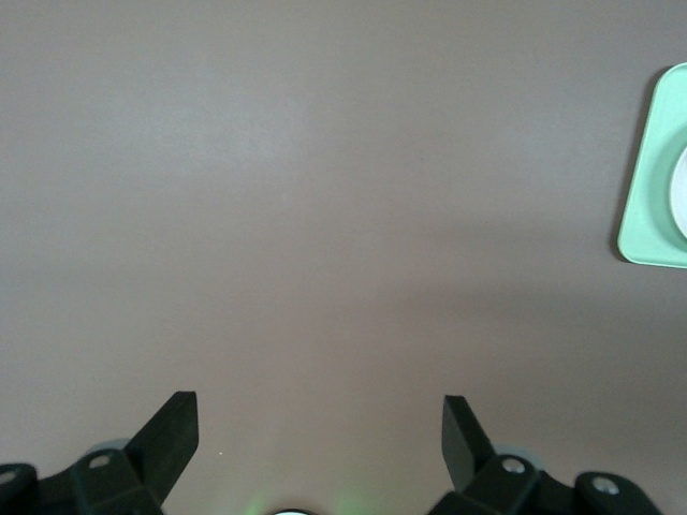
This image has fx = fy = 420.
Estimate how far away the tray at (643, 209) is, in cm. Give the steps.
Physical size: about 22.7 cm
Opposite edges: (651, 99), (651, 264)
Apparent size = 264 - 99 = 165 px
Distance = focal length * physical size / apparent size = 420 * 22.7 / 165 = 57.8 cm
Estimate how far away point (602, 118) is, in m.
0.564
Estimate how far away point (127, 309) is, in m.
0.636
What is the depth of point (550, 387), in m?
0.635
